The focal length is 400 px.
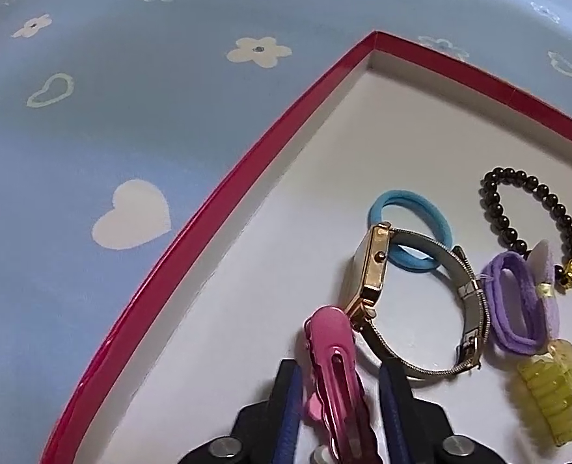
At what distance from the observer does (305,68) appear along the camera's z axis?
0.246 metres

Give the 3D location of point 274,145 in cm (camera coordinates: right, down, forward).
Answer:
(-0.6, -3.8, 17.1)

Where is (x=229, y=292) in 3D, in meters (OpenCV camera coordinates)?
(-0.022, 0.023, 0.152)

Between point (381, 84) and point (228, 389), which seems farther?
point (381, 84)

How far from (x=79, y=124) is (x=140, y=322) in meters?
0.151

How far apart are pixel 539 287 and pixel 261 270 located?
0.114 metres

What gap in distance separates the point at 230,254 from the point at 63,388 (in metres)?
0.086

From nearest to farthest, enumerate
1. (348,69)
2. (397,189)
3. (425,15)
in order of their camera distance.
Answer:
1. (397,189)
2. (348,69)
3. (425,15)

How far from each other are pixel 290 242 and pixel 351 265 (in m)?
0.027

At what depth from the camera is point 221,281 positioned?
15.4cm

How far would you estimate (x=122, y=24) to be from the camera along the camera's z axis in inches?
11.14

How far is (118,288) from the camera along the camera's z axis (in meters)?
0.151

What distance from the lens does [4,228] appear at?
0.547 feet

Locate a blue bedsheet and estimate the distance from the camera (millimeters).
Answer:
(7,136), 207 millimeters

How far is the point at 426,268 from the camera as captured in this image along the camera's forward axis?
16.0cm

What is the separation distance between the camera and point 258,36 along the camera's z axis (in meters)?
0.268

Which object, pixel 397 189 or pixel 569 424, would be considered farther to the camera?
pixel 397 189

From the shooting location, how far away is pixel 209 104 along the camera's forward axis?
0.221 m
